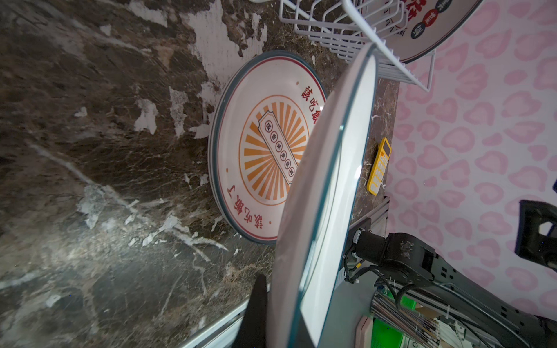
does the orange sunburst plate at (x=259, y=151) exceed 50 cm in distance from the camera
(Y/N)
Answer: N
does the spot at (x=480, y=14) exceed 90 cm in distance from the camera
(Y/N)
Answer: N
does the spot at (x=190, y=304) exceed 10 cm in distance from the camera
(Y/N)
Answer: Y
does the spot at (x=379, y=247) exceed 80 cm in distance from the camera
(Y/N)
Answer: N
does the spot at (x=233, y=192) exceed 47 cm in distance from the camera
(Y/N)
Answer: N
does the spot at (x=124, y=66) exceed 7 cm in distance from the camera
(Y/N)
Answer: Y
